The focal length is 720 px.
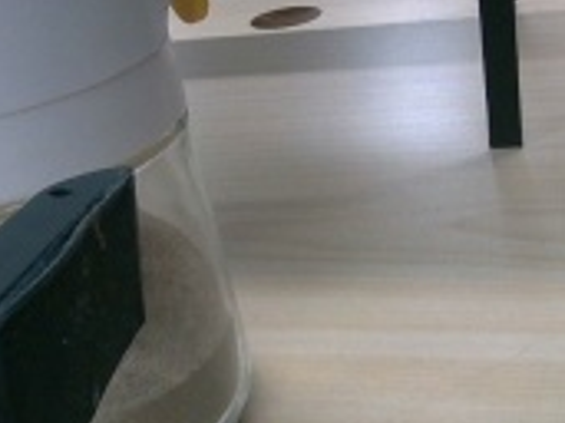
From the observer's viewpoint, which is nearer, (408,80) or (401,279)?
(401,279)

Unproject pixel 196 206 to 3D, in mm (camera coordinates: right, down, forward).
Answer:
(-16, -1, 138)

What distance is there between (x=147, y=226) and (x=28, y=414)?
2.37 inches

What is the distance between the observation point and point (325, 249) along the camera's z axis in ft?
0.75

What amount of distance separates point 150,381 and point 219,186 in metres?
0.15

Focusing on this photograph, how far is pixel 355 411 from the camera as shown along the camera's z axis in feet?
0.55

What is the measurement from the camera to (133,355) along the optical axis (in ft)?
0.43

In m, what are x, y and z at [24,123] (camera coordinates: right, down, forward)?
(-0.038, -0.013, 0.110)

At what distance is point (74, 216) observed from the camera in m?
0.08

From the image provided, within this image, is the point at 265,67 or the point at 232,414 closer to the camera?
the point at 232,414

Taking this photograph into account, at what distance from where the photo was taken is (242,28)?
1.530ft

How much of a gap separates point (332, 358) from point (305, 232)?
63 millimetres

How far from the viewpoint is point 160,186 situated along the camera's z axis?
0.419 ft

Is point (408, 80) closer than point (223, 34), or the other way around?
point (408, 80)

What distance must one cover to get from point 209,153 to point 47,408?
9.27 inches

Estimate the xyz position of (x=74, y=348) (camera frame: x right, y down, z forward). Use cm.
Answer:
(-2.2, 1.4, 8.0)

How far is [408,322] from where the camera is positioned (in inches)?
7.50

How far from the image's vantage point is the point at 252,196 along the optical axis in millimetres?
268

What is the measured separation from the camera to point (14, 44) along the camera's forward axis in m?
0.10

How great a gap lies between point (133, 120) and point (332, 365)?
9.0cm

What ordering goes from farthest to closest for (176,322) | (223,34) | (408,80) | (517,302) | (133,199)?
(223,34) → (408,80) → (517,302) → (176,322) → (133,199)

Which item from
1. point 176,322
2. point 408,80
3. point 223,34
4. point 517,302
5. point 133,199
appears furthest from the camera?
point 223,34
